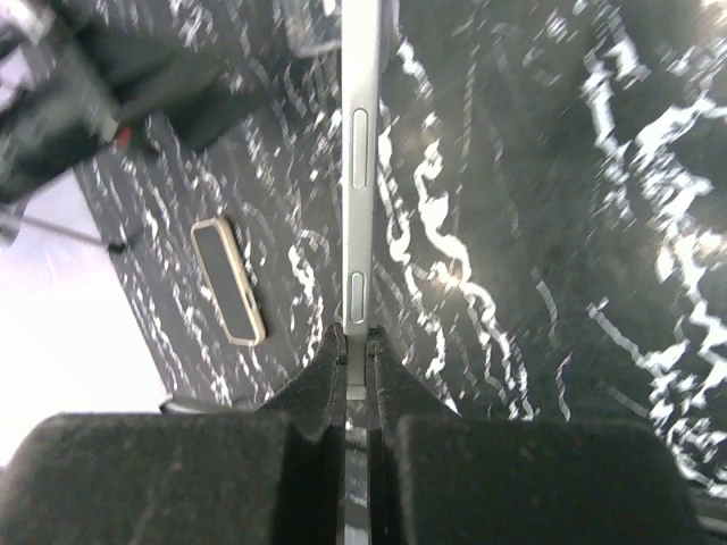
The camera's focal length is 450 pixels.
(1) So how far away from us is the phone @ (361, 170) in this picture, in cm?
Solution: approx. 10.1 centimetres
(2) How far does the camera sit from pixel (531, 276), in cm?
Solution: approx. 28.1 centimetres
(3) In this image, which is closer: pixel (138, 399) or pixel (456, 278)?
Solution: pixel (456, 278)
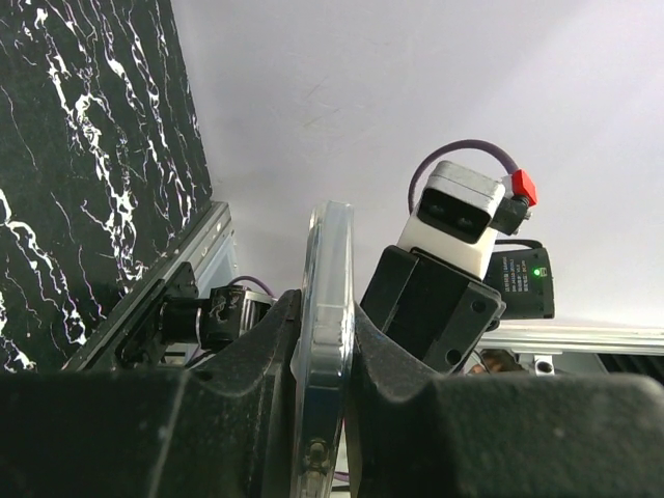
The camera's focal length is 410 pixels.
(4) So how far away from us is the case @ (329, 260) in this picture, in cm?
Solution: approx. 10.6 centimetres
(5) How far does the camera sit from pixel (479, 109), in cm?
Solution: approx. 60.5 centimetres
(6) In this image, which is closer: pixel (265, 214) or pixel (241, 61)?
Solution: pixel (241, 61)
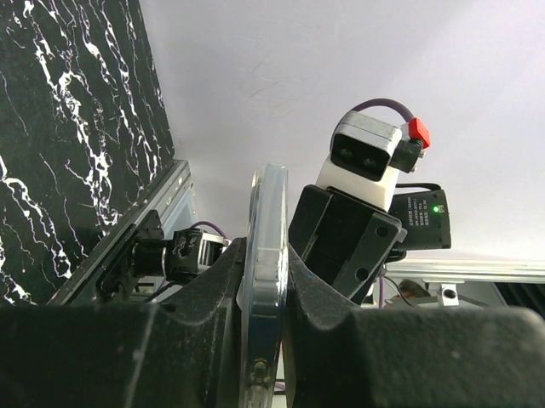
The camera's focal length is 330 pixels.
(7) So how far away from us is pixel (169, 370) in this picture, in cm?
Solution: approx. 4.2 centimetres
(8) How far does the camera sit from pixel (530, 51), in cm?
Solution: approx. 53.3 centimetres
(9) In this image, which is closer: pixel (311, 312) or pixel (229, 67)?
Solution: pixel (311, 312)
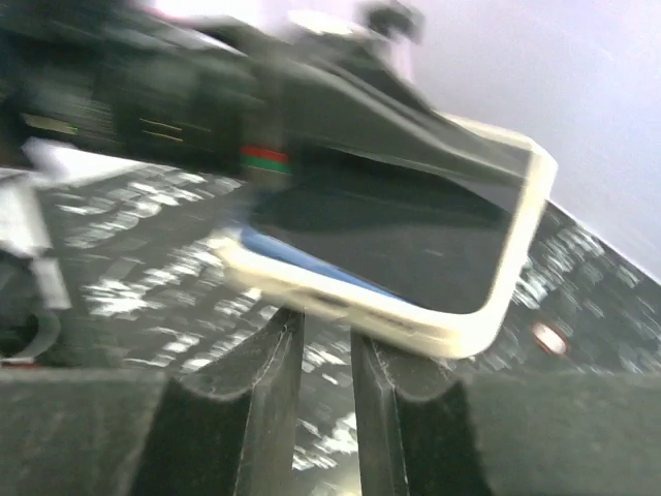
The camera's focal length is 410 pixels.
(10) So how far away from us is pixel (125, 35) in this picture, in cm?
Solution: approx. 15.9 centimetres
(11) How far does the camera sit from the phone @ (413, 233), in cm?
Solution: approx. 11.9 centimetres
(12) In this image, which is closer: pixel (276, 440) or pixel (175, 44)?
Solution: pixel (276, 440)
